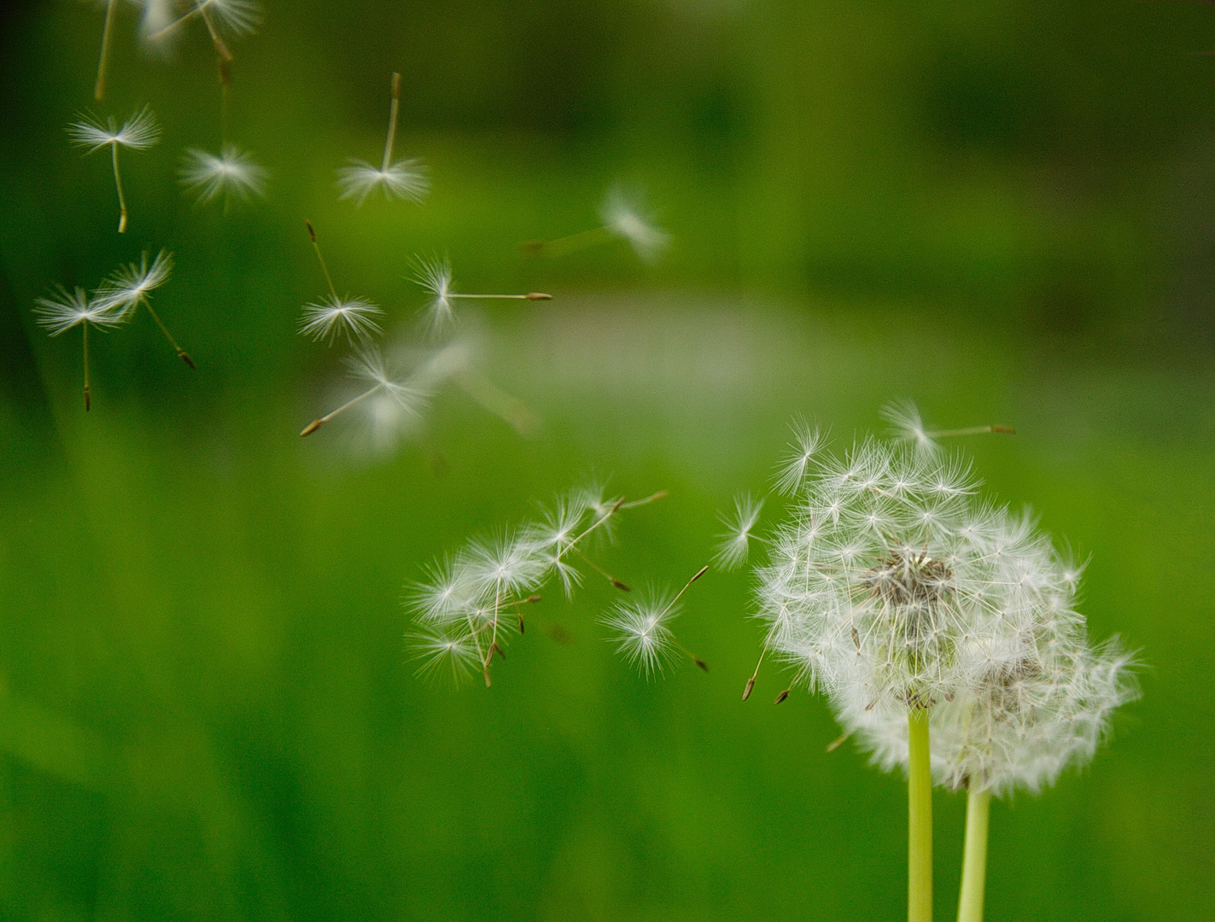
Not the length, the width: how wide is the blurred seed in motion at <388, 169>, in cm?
roughly 1.1 cm
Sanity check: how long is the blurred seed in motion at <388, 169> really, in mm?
I'd put the blurred seed in motion at <388, 169> at 18 mm.
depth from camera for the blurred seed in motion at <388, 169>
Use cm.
Approximately 13.8 cm.
